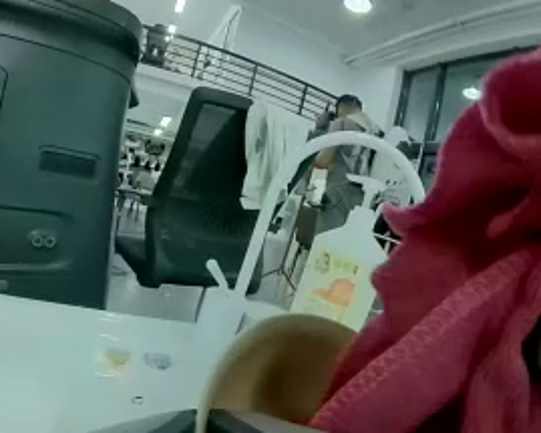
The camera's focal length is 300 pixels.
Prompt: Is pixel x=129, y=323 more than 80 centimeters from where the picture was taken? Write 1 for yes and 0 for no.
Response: 0

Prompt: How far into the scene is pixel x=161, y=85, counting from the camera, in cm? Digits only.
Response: 528.1

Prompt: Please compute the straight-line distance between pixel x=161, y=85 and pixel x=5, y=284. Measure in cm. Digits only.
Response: 565.2

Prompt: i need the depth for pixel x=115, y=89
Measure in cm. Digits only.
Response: 58.4

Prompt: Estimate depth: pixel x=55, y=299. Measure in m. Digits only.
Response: 0.544

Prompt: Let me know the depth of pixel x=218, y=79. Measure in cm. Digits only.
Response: 582.2

